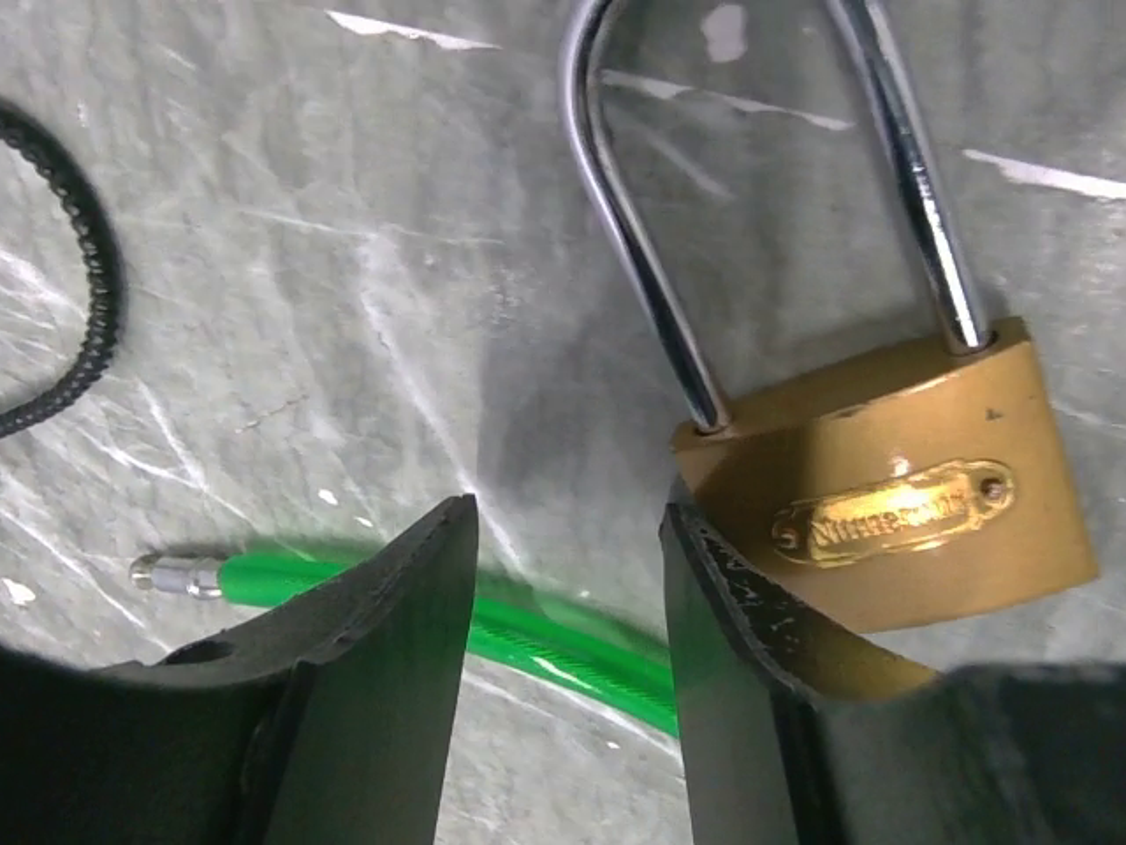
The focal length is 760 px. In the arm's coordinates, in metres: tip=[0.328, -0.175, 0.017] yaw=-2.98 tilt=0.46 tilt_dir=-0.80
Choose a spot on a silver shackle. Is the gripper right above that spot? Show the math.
Silver shackle: at (581, 39)
Where the gripper would land: (583, 496)
Offset right in the image ≈ 0.002 m
Offset up in the image ≈ 0.084 m
Image right, in the arm's axes = (cos(yaw), sin(yaw)) = (cos(-2.98), sin(-2.98)) = (-0.987, -0.161)
Image up, in the arm's axes = (-sin(yaw), cos(yaw)) = (0.161, -0.987)
Move = offset right × image right + offset up × image up = 0.002 × (-0.987, -0.161) + 0.084 × (0.161, -0.987) = (0.012, -0.083) m
New position = tip + move = (0.328, -0.175) + (0.012, -0.083) = (0.340, -0.258) m
Length of the move = √(0.012² + (-0.083)²) = 0.084 m
Lined up (within 0.02 m)? 0.084 ≥ 0.02, so no
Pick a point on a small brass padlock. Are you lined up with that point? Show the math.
Small brass padlock: at (877, 474)
Where the gripper would land: (583, 496)
Offset right in the image ≈ 0.053 m
Offset up in the image ≈ 0.025 m
Image right, in the arm's axes = (cos(yaw), sin(yaw)) = (cos(-2.98), sin(-2.98)) = (-0.987, -0.161)
Image up, in the arm's axes = (-sin(yaw), cos(yaw)) = (0.161, -0.987)
Move = offset right × image right + offset up × image up = 0.053 × (-0.987, -0.161) + 0.025 × (0.161, -0.987) = (-0.048, -0.033) m
New position = tip + move = (0.328, -0.175) + (-0.048, -0.033) = (0.280, -0.208) m
Length of the move = √((-0.048)² + (-0.033)²) = 0.058 m
Lined up (within 0.02 m)? 0.058 ≥ 0.02, so no
